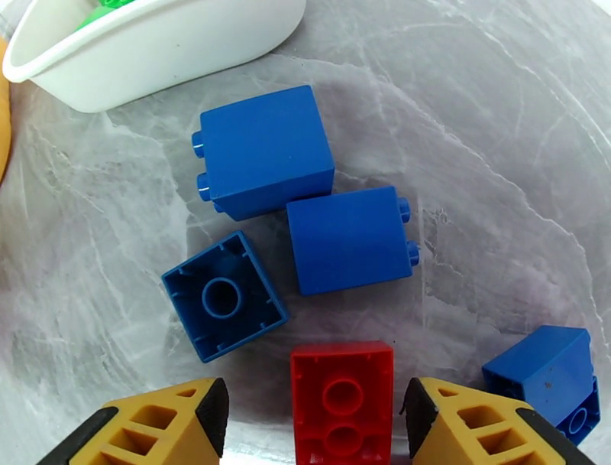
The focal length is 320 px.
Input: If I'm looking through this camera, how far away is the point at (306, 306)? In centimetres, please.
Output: Maybe 11.7 cm.
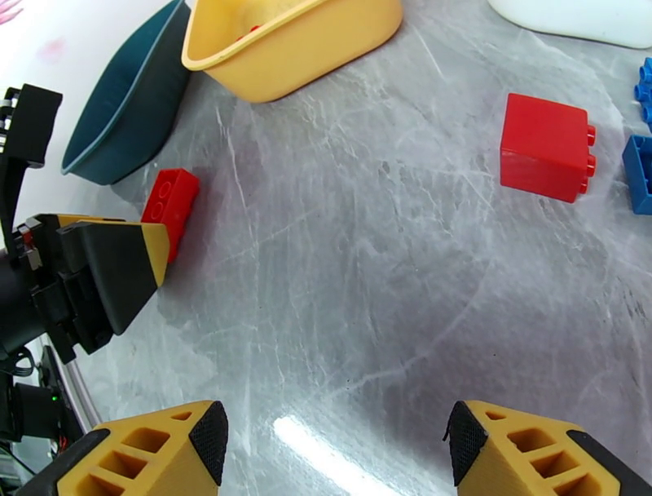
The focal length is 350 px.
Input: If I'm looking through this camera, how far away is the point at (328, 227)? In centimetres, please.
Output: Maybe 17.9 cm.
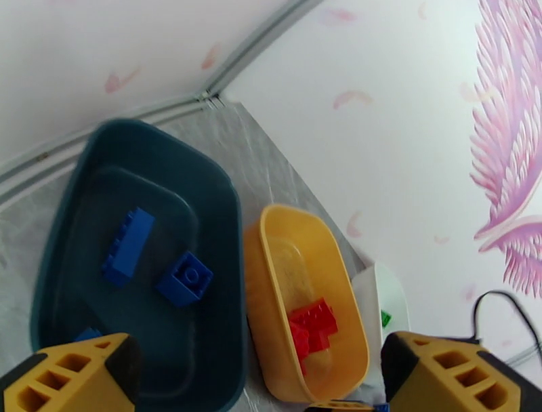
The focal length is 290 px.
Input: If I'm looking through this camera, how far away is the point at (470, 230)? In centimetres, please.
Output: Maybe 48.8 cm.
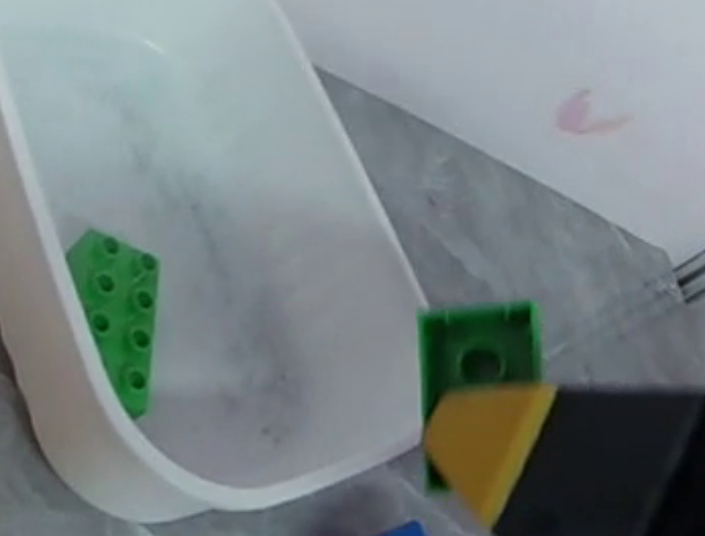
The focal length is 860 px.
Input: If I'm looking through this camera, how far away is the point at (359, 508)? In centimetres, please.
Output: Maybe 35.7 cm.
